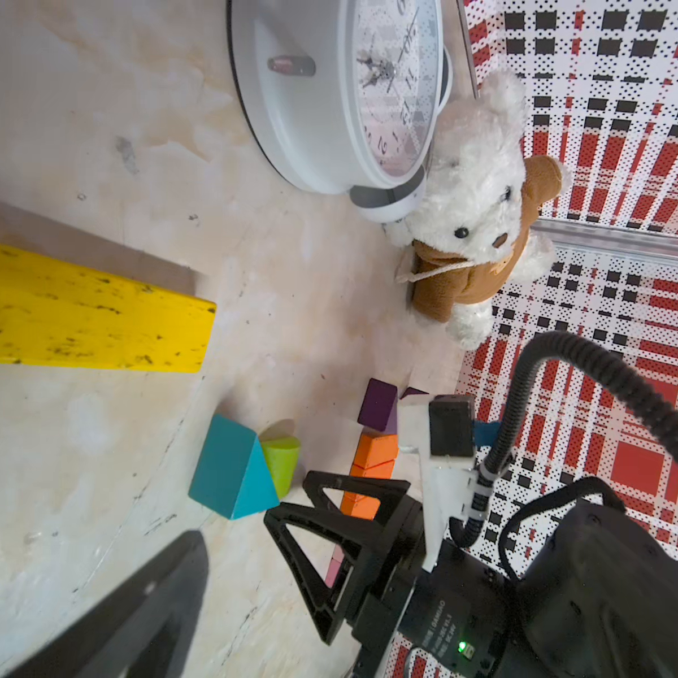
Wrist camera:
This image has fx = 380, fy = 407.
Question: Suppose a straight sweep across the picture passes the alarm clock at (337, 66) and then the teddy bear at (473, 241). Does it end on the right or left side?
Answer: right

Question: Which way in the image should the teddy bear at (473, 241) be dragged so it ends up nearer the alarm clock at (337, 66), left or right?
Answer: left

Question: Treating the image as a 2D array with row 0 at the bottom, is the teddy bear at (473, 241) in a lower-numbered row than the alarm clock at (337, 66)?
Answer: yes

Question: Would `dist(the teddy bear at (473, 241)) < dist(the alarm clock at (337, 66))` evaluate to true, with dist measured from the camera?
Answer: no

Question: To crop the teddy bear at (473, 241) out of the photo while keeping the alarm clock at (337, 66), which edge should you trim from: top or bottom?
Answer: bottom

